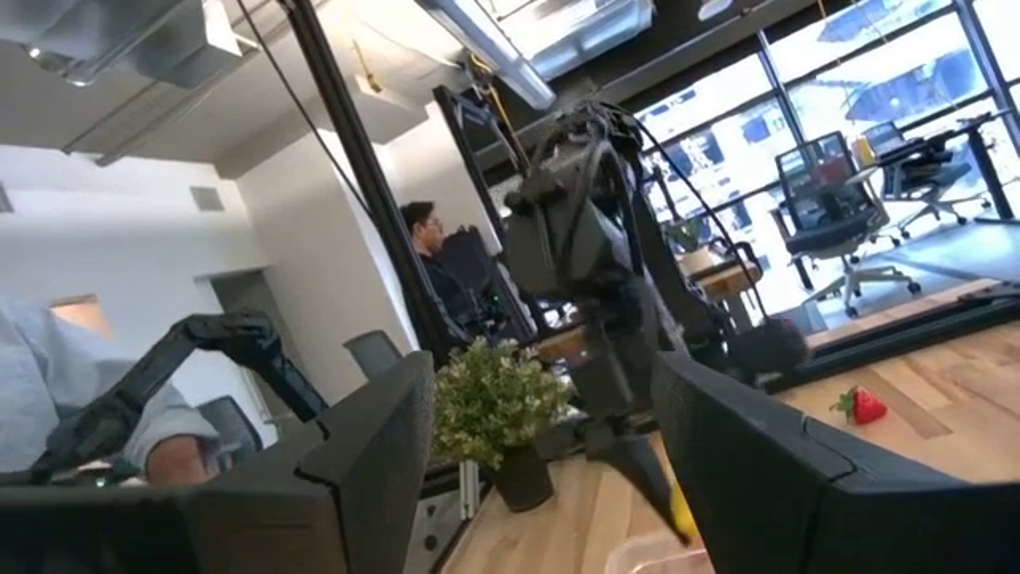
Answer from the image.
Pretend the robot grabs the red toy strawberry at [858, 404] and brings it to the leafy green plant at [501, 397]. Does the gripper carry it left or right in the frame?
left
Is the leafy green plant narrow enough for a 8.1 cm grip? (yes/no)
no
